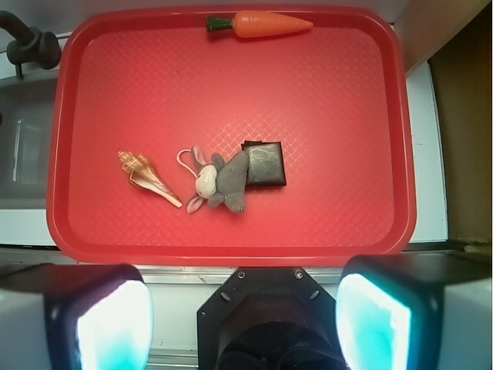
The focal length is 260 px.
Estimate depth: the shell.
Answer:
~27.5 centimeters.
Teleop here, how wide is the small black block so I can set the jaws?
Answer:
~3.8 centimeters.
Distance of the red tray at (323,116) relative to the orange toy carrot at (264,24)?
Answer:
~13.2 centimeters.
